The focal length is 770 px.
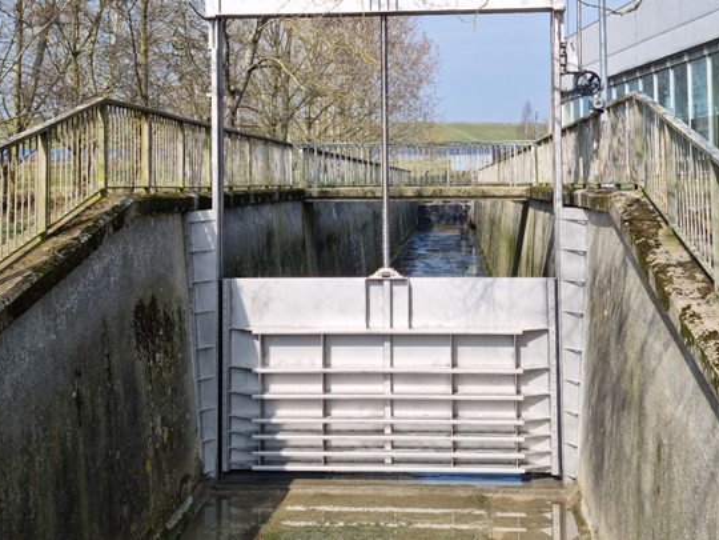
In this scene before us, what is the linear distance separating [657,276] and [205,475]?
20.2ft

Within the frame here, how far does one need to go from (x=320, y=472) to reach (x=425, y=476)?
135 cm

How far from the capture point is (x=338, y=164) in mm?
18859

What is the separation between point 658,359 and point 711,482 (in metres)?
1.42

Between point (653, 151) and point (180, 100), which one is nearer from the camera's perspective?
point (653, 151)

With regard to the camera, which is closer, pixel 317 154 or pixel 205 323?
pixel 205 323

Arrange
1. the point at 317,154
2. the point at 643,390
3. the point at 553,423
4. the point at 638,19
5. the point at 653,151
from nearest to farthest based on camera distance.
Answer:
1. the point at 643,390
2. the point at 653,151
3. the point at 553,423
4. the point at 317,154
5. the point at 638,19

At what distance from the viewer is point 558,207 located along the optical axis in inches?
380

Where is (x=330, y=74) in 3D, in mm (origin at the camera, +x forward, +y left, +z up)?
(25622, 939, 6478)

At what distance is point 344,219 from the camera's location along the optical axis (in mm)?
23691

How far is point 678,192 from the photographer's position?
5887 millimetres

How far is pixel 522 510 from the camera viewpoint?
28.2ft

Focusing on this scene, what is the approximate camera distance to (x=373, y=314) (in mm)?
9440

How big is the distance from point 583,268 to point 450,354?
1883mm

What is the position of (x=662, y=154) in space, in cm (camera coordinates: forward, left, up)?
(642, -256, 98)

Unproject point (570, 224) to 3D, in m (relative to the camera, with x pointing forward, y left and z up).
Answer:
(9.32, -2.58, 0.55)

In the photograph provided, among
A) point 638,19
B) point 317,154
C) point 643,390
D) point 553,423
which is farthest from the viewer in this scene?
point 638,19

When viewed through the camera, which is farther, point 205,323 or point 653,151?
point 205,323

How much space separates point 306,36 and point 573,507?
941 centimetres

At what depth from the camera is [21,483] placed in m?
5.25

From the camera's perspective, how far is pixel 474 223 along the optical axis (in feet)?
167

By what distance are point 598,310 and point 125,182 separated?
5.22m

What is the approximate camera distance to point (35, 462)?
5.46m
